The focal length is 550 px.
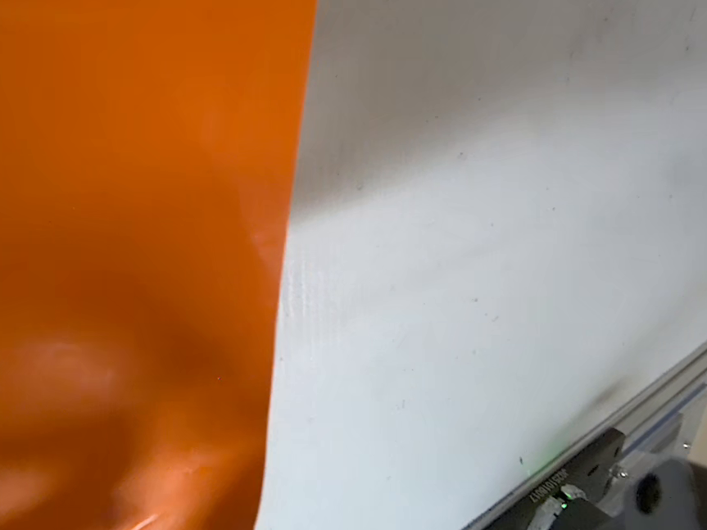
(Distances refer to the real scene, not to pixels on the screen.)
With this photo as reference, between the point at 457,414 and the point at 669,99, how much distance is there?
20.3cm

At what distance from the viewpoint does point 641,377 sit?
505 mm

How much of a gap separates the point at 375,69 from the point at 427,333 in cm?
12.5

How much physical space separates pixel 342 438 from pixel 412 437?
55 mm

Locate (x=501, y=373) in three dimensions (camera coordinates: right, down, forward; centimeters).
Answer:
(8.1, 5.9, 34.1)

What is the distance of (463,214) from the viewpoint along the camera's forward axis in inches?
10.31

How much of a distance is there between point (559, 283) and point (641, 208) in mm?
79

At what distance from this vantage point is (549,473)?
0.45 m

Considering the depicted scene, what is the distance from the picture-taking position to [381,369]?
0.26m

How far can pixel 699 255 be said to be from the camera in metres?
0.48

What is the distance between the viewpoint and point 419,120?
223mm

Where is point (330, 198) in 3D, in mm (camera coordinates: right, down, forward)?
(-10, -22, 204)

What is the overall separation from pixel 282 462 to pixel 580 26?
0.732 ft

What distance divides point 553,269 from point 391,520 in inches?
6.31

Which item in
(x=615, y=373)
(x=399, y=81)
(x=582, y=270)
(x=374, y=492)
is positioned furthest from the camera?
(x=615, y=373)

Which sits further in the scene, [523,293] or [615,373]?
[615,373]

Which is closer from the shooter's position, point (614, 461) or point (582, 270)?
point (582, 270)

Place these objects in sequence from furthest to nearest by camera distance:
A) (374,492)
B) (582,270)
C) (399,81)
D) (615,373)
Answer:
(615,373), (582,270), (374,492), (399,81)

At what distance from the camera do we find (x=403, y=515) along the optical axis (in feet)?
1.06

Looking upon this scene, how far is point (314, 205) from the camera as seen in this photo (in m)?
0.20

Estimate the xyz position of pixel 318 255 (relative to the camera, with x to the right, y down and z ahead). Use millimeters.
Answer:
(-15, -3, 210)

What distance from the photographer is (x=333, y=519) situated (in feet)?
0.92

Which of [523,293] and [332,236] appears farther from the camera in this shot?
[523,293]
